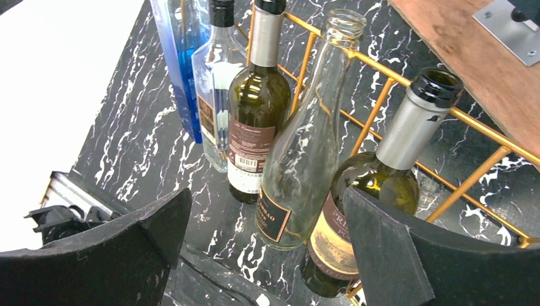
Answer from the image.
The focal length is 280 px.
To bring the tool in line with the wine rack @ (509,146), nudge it right.
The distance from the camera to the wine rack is 6 inches.
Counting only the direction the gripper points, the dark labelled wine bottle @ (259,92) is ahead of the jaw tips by 6 inches.
